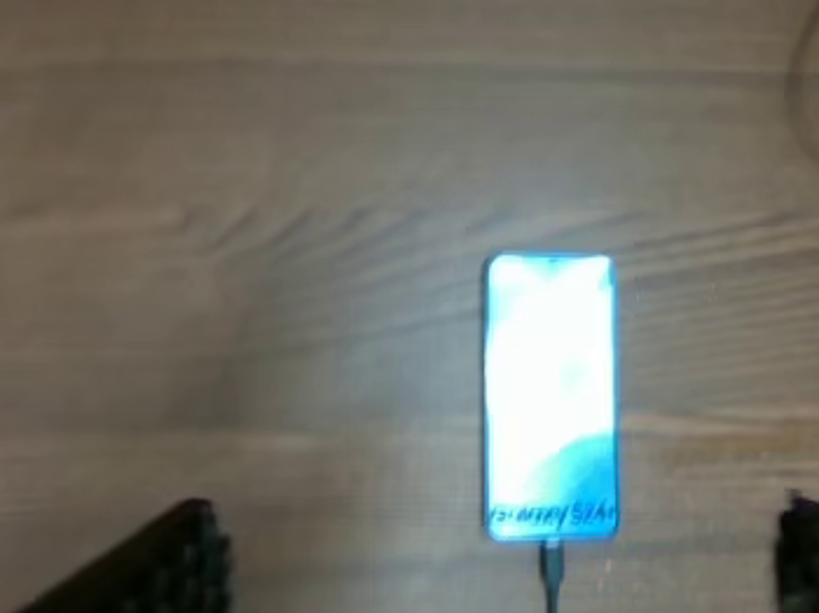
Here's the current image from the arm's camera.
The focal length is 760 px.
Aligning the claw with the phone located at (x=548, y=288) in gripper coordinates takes 1.4 inches right and 5.0 inches down.
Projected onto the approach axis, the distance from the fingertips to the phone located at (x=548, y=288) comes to 12.5 inches.
